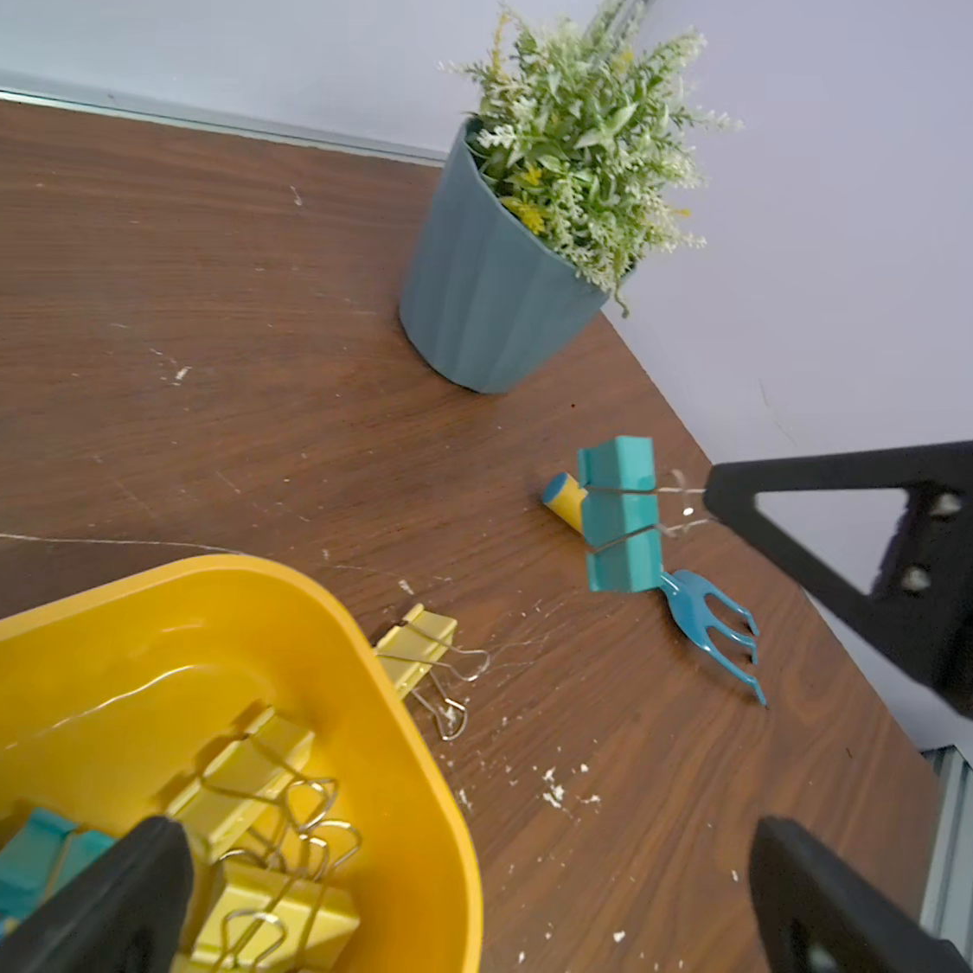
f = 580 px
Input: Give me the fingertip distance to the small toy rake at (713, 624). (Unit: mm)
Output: 377 mm
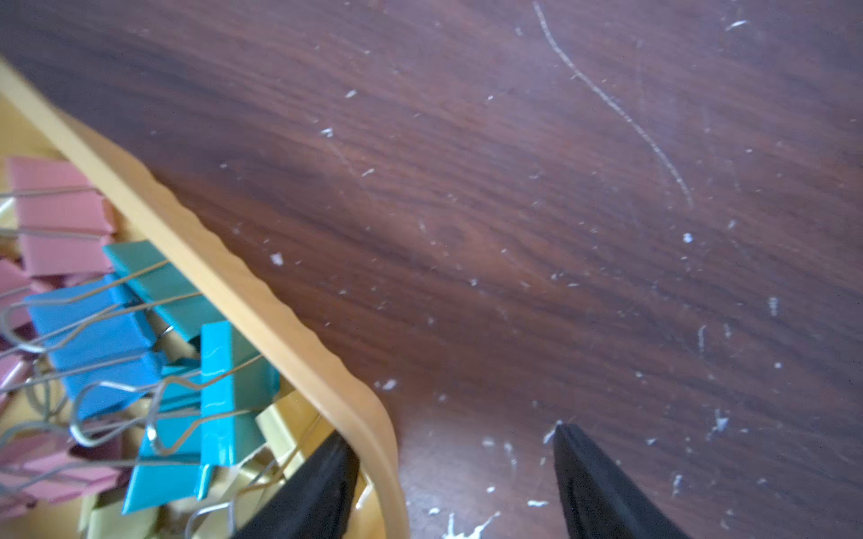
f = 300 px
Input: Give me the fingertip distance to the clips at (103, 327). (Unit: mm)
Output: 144 mm
